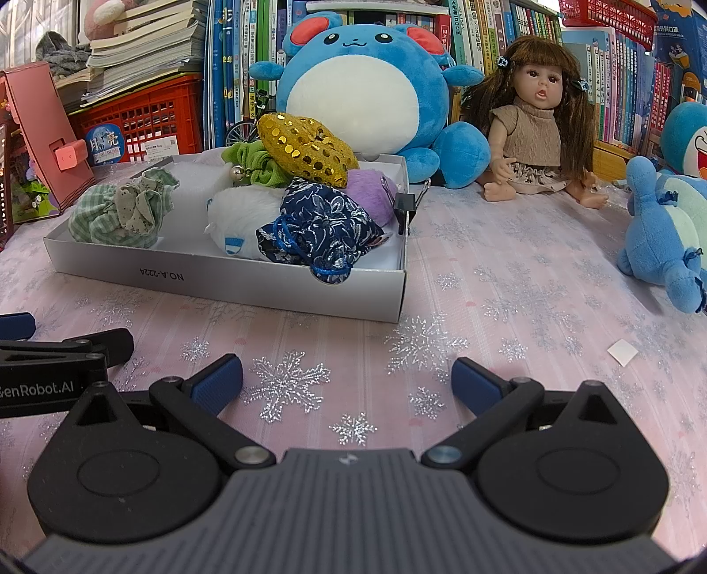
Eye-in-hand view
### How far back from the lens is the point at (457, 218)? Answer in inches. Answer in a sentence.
The depth of the point at (457, 218) is 11.7 inches.

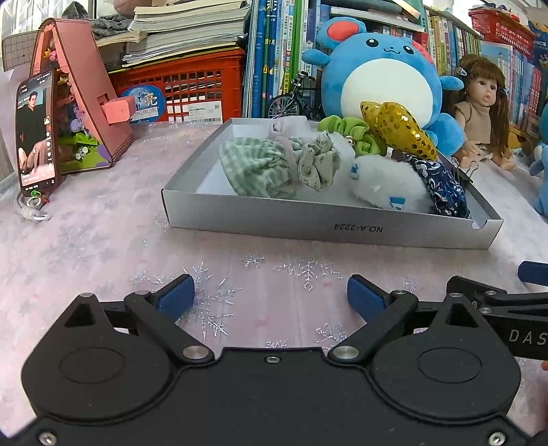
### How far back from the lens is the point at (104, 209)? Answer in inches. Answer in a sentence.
The depth of the point at (104, 209) is 8.6 inches.

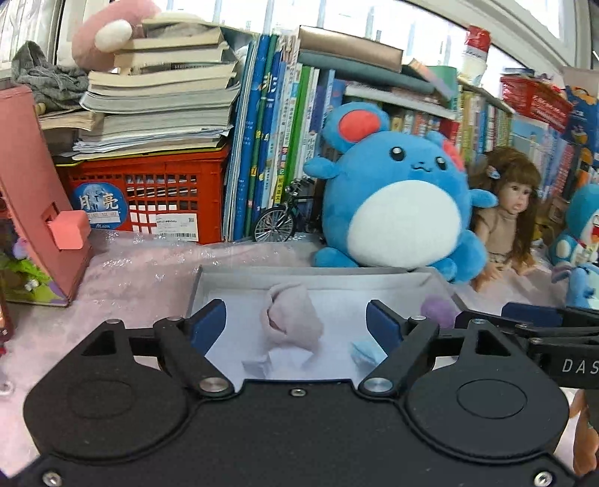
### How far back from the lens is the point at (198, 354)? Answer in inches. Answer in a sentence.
The depth of the point at (198, 354) is 2.8 inches.

